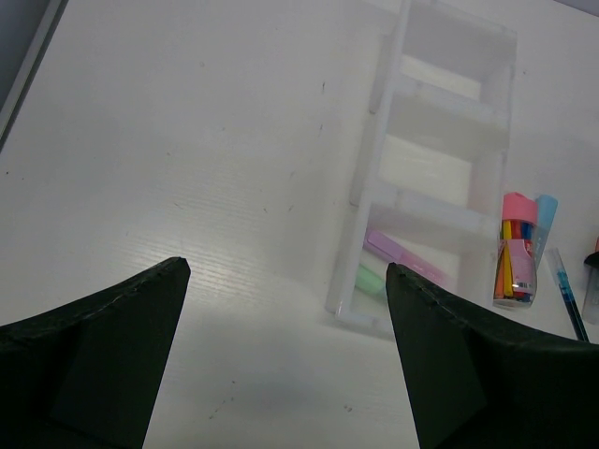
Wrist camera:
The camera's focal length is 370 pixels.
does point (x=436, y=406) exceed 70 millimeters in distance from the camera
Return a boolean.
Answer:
True
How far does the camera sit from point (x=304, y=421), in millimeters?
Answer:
Approximately 355 millimeters.
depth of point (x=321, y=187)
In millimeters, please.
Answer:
410 millimeters.
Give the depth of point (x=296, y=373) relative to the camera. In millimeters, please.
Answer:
Approximately 363 millimeters.
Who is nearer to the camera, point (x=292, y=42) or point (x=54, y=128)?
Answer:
point (x=54, y=128)
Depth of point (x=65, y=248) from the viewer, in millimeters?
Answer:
Roughly 347 millimeters from the viewpoint.
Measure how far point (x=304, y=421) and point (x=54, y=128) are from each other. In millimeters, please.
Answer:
Around 385 millimeters, point to point.
